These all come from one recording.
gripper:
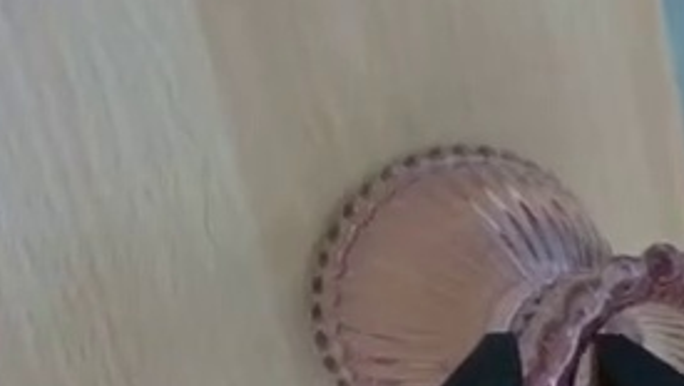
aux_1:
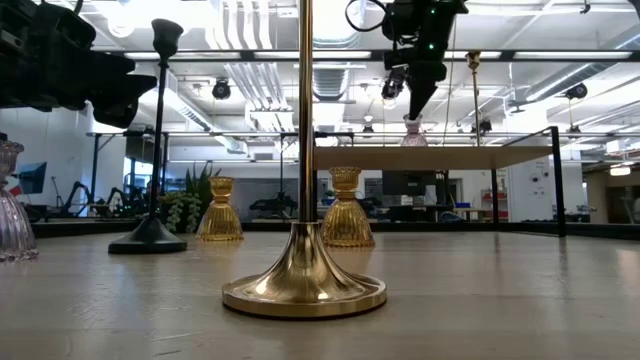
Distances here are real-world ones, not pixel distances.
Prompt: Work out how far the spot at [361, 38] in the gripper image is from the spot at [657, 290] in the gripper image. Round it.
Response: 9 cm

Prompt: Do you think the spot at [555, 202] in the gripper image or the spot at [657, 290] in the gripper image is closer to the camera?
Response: the spot at [657, 290] in the gripper image

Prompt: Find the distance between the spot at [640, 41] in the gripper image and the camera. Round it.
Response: 19 cm

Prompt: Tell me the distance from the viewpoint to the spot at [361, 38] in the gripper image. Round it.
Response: 18 cm

